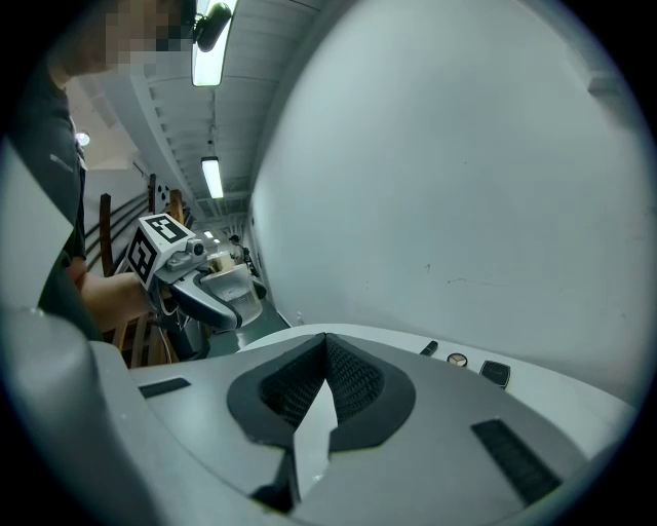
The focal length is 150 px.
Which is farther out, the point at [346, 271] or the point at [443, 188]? The point at [346, 271].
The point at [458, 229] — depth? 11.5 in.
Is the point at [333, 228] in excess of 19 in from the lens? Yes.
